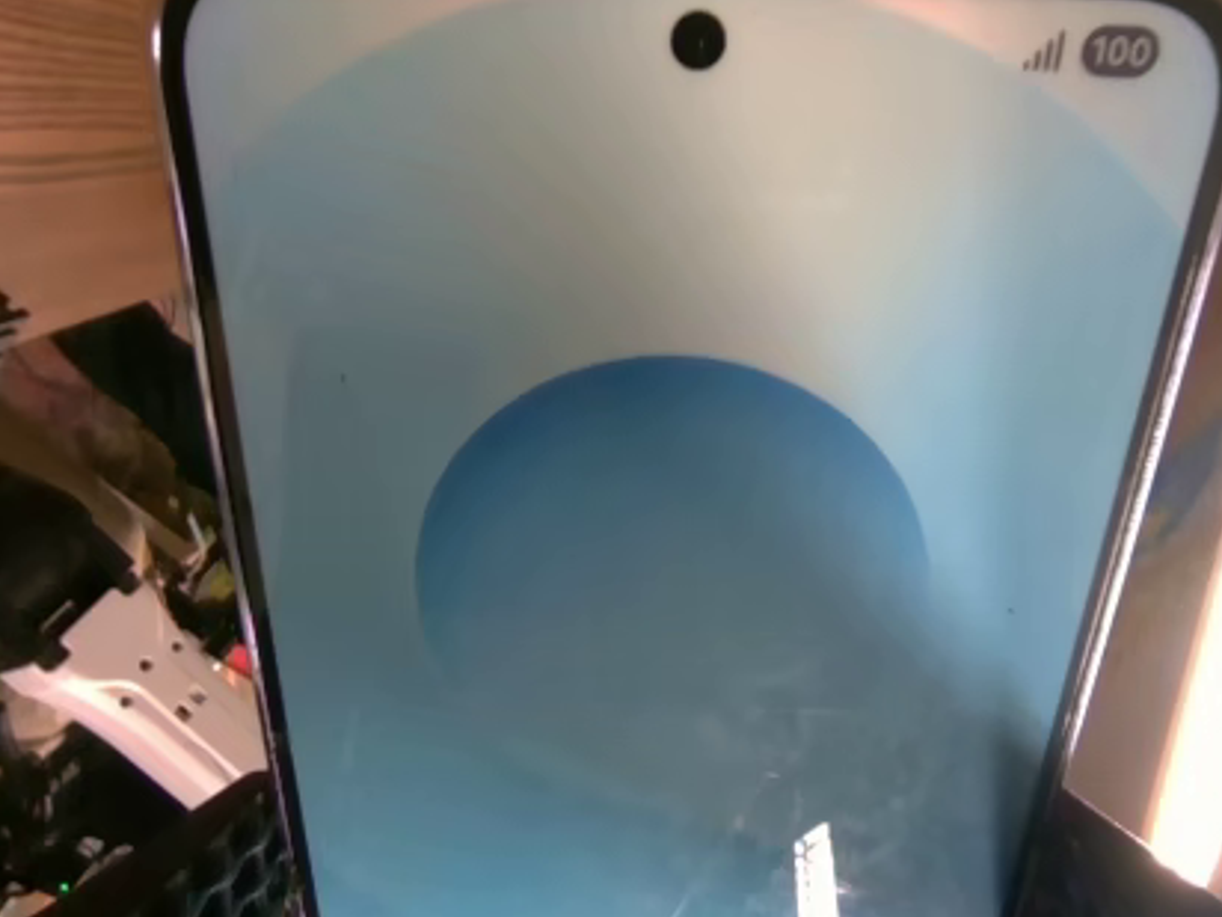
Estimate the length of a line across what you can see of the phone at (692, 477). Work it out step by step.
Physical size ≈ 7.2 cm
Endpoints: (223, 477), (1146, 477)
Size in the image = 1146 − 223 = 923 px
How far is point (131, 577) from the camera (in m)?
0.459
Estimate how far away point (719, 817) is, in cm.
9.0
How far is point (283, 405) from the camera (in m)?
0.074
